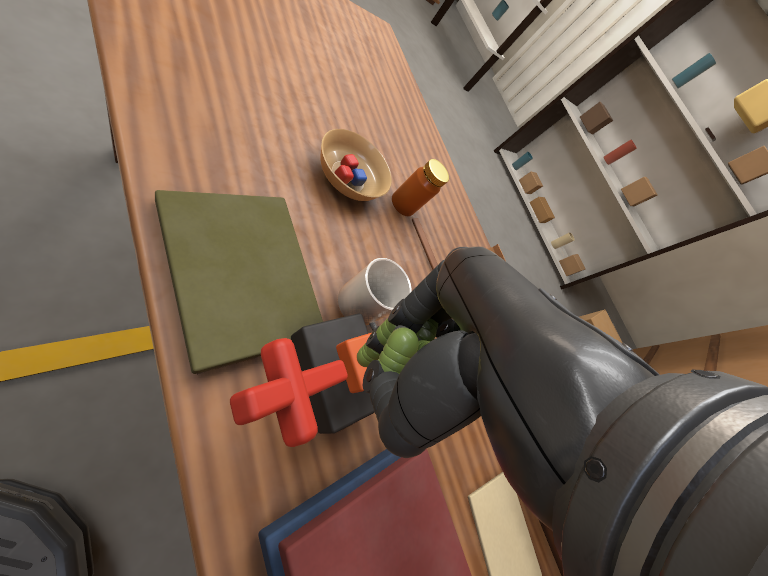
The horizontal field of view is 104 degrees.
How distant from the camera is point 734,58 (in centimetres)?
231.1

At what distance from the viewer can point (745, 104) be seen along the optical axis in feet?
6.789

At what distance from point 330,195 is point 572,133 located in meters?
3.615

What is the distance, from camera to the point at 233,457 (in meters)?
0.362

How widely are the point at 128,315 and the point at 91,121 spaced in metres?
0.800

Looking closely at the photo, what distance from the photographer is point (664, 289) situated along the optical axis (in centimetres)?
351.2

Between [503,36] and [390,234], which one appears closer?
[390,234]

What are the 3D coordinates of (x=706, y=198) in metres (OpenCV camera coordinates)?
(2.710, -0.752, 2.518)

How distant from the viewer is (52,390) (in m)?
0.848

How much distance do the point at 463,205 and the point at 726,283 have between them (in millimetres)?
4033

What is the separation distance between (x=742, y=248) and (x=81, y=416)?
5049 mm

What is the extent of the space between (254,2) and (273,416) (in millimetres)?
899

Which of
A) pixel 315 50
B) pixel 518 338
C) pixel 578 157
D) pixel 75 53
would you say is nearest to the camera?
pixel 518 338

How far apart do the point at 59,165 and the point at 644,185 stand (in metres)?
3.714

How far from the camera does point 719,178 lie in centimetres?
245.0

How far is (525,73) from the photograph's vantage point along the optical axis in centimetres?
415.3

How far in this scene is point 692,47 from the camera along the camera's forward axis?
2.463m

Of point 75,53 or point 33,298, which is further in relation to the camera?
point 75,53

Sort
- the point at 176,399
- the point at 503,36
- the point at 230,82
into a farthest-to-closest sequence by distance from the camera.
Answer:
the point at 503,36 → the point at 230,82 → the point at 176,399

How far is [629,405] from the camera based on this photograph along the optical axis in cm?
6.0

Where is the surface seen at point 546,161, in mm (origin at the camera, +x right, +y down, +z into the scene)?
(1840, -1432, 3393)

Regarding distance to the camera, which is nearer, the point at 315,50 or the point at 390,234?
the point at 390,234

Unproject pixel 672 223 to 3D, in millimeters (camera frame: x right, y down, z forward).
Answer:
(2592, -580, 2693)
